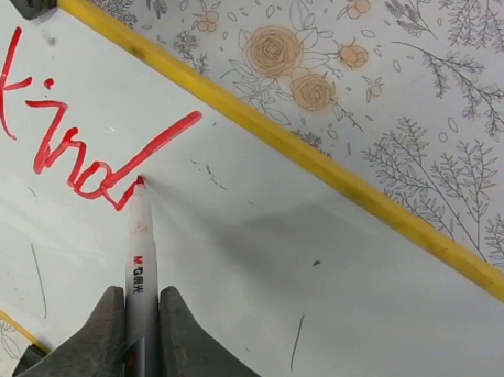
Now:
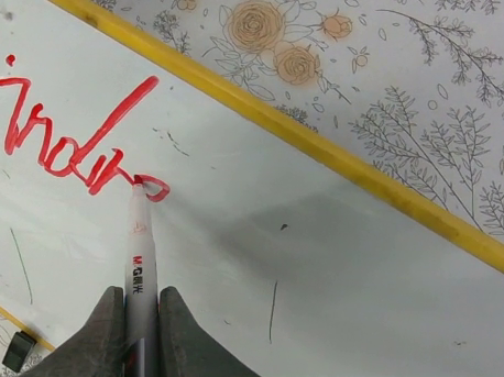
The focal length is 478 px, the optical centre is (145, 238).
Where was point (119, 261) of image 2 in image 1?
hidden
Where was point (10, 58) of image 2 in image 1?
[48, 82]
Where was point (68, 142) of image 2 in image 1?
[101, 166]
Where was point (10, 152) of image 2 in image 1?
[38, 171]
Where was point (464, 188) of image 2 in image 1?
[471, 219]
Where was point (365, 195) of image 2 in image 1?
[401, 237]
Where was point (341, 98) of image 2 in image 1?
[355, 126]
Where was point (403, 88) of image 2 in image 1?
[415, 119]
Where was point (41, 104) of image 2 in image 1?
[76, 128]
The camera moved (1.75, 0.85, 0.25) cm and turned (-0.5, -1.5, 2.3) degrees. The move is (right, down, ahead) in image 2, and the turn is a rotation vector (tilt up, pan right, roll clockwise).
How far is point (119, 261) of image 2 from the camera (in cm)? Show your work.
In image 1: hidden, so can't triangulate
Depth ≈ 22.0 cm
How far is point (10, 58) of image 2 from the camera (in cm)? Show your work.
In image 1: (48, 82)
Lens distortion: small
Corrected for the turn = (48, 82) rotated by (0.5, 1.5, -2.3) degrees = (54, 82)
Shift in x = 54 - 10 = 44 px
Pixels from centre = 54 - 145 = -91 px
Depth = (focal length × move right - pixels from centre × move ahead) / shift = (478 × 1.75 - (-91) × 0.25) / 44 = (836.5 - (-22.75)) / 44 = 859.25 / 44 = 19.5 cm
